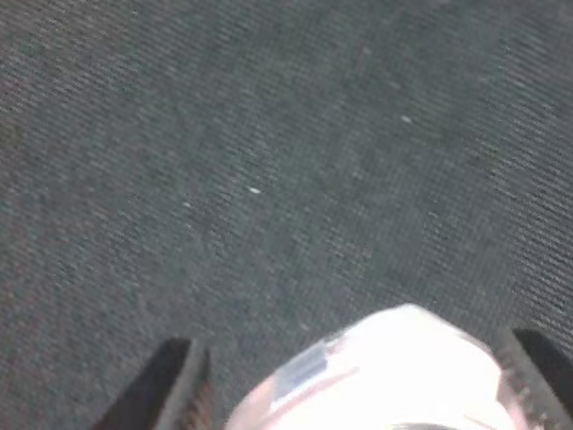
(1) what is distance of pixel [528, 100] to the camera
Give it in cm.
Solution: 23.6 cm.
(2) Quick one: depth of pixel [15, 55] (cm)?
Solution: 26.5 cm.
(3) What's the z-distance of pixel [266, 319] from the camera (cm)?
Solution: 25.2 cm.
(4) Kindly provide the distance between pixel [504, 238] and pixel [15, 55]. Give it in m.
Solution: 0.152 m.
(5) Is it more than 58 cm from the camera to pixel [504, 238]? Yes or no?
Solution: No.
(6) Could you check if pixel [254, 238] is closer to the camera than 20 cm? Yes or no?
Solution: No.
